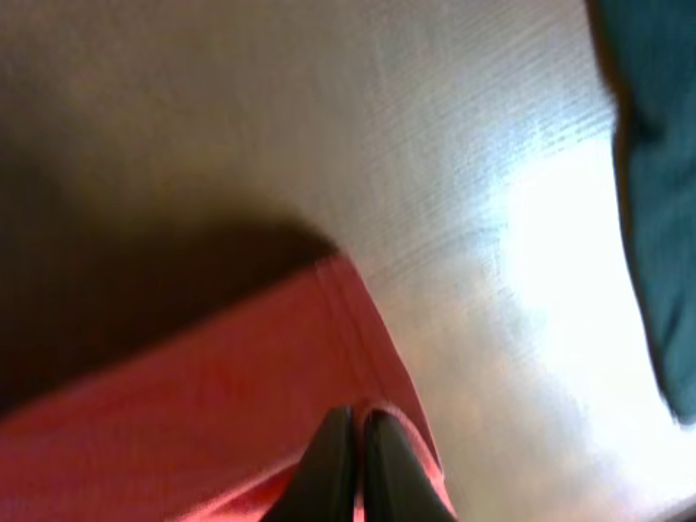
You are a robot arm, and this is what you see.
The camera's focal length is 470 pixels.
Determine whether pixel <448, 389> or pixel <498, 168> is closer to the camera. Tell me briefly.
It looks like pixel <498, 168> is nearer.
Let me know the depth of pixel <505, 41>. [cm] Tell me briefly.
16.9 cm or so.
Can you tell how far pixel <370, 234> is from the camera? [cm] Tell me briefly.
About 19.4 cm from the camera.
How far away from the viewer does pixel <580, 35> sit? [cm] Tell me briefly.
The camera is 17.3 cm from pixel <580, 35>.
What's the spatial distance between pixel <370, 234> and pixel <505, 41>? [cm] Tell me briefly.
That's roughly 8.8 cm.
the depth at pixel <518, 31>? [cm] Tell me briefly.
It's roughly 16.8 cm from the lens.
